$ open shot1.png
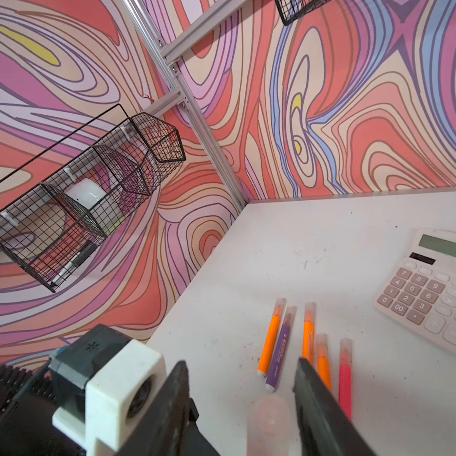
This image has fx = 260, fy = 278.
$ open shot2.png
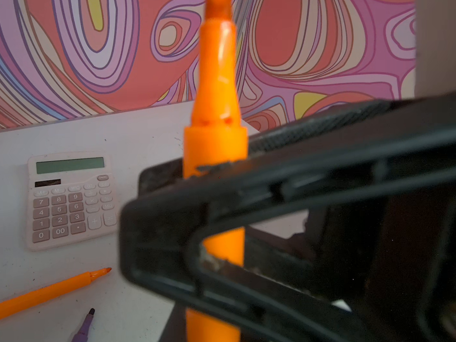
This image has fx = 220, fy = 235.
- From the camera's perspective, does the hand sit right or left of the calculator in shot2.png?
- Right
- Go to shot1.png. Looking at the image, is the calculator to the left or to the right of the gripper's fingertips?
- Right
